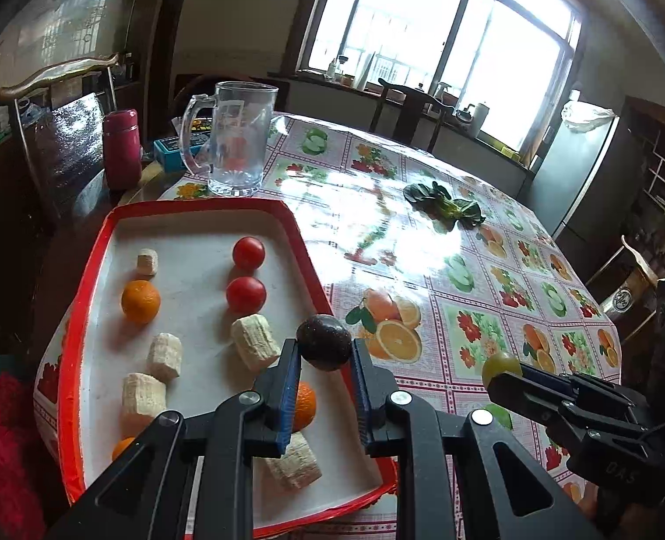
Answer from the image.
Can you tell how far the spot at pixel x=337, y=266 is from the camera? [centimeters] Approx. 29.4 cm
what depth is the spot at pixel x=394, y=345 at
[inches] Approx. 9.3 in
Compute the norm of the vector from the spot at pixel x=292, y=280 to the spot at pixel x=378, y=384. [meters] Approx. 0.182 m
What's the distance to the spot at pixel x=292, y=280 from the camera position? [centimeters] Approx. 25.7 cm
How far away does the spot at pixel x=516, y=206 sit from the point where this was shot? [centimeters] Approx. 60.5 cm
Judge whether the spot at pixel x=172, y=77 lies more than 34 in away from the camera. Yes
